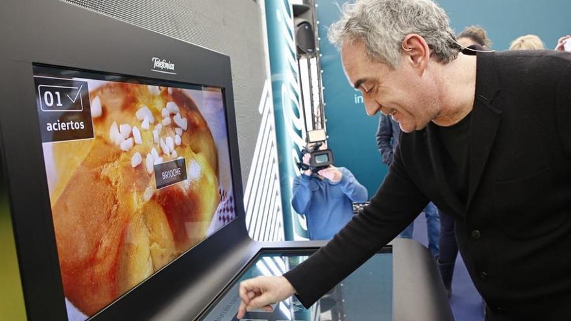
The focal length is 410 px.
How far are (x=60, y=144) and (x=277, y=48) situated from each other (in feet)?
7.58

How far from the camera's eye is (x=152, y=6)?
1302 millimetres

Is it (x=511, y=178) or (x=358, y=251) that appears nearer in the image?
(x=511, y=178)

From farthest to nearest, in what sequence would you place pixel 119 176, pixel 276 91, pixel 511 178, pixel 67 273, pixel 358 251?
1. pixel 276 91
2. pixel 358 251
3. pixel 511 178
4. pixel 119 176
5. pixel 67 273

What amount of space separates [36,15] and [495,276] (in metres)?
1.14

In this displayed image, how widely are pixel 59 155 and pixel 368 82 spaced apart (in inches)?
26.4

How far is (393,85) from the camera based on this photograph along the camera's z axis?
967 mm

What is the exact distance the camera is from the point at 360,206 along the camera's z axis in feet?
13.2

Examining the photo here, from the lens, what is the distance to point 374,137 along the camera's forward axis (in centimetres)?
498

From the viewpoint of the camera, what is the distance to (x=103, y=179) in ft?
2.50

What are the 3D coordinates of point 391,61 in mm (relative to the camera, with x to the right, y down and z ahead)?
(238, -223, 929)

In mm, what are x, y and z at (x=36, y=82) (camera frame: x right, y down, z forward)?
(-376, -119, 625)

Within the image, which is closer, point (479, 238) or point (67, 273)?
point (67, 273)

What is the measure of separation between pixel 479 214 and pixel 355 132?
4.04 meters

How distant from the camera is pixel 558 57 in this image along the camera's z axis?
0.90 metres

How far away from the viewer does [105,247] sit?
77 cm

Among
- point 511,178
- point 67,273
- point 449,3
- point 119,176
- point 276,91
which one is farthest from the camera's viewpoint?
point 449,3

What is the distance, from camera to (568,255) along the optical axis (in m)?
0.97

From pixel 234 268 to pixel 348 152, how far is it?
4.02 metres

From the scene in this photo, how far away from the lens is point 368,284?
120 cm

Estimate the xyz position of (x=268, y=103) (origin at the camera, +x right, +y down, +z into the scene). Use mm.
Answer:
(-105, -361, 2613)

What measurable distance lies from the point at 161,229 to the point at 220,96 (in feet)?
1.62

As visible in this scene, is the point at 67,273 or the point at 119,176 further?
the point at 119,176
